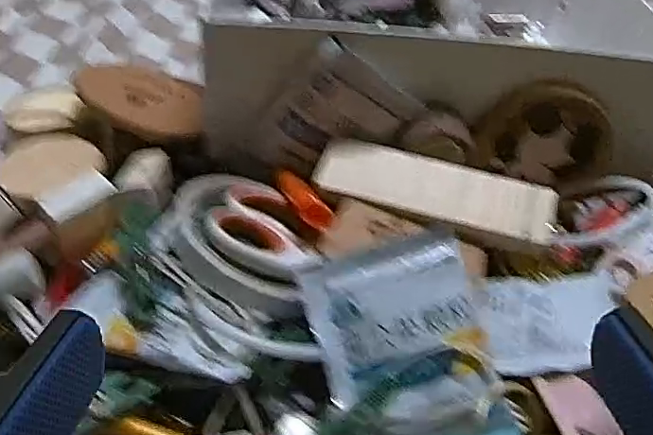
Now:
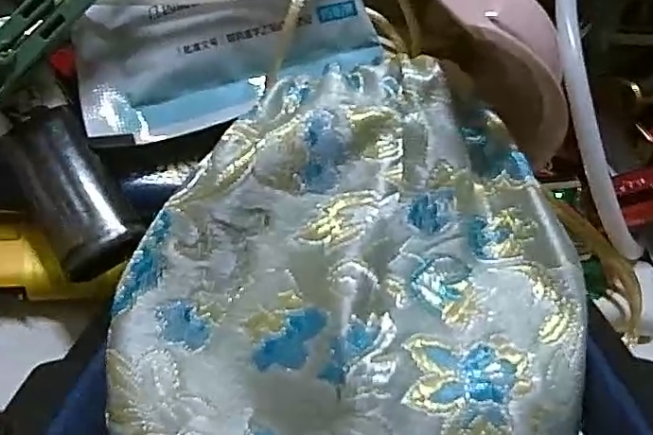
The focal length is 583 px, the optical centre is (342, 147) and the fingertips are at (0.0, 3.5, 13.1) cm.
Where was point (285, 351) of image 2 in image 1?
out of view
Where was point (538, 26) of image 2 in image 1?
[607, 427]
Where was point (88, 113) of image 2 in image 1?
out of view
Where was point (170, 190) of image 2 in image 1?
out of view
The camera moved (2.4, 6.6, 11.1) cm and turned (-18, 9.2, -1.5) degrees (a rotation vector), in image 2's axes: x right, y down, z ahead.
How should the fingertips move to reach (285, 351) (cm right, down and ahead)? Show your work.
Same point in image 1: out of view, so can't triangulate
Depth ≈ 8.8 cm
Right of the camera = (x - centre x) * depth / focal length = (285 - 342) * 8.8 / 583 = -0.9 cm
Down from the camera = (y - centre y) * depth / focal length = (351 - 147) * 8.8 / 583 = 3.1 cm
Offset = (right, down, depth) - fingertips = (-0.9, 3.1, 8.8) - (0.0, 3.5, 13.1) = (-0.9, -0.4, -4.3) cm
Between the fingers? maybe
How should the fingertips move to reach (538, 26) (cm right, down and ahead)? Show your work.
Same point in image 1: (607, 427)
Lens distortion: too large to triangulate
Depth ≈ 11.2 cm
Right of the camera ≈ 4.0 cm
Down from the camera ≈ -2.5 cm
Offset = (right, down, depth) - fingertips = (4.0, -2.5, 11.2) - (0.0, 3.5, 13.1) = (4.0, -6.0, -1.9) cm
Between the fingers? no
